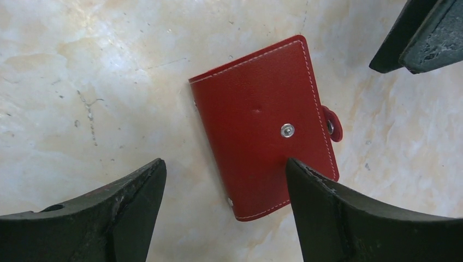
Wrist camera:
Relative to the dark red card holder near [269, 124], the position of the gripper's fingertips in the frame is lower.
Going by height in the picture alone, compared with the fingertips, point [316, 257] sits lower.
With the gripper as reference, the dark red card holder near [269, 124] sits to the right.
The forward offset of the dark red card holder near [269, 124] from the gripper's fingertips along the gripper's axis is 1.7cm.
